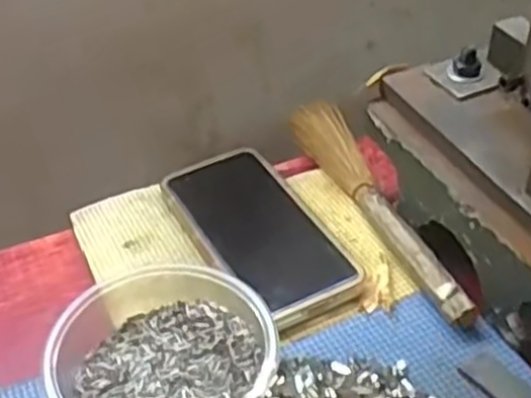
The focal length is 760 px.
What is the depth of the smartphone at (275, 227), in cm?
48.7
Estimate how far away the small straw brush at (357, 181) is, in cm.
50.6
